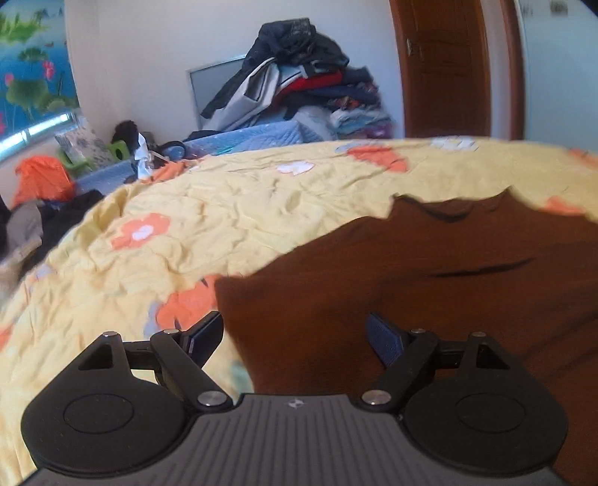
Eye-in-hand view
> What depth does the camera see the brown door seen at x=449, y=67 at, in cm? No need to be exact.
The camera is 175 centimeters from the brown door seen at x=449, y=67.
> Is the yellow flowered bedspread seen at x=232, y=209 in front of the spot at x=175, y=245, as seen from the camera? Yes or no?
No.
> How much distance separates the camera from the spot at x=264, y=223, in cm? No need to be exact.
Estimated at 30 centimeters.
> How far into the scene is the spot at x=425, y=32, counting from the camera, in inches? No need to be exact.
Roughly 63 inches from the viewpoint.
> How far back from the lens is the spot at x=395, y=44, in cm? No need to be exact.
Around 173 centimeters.
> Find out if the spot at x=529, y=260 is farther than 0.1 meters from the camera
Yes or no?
Yes.
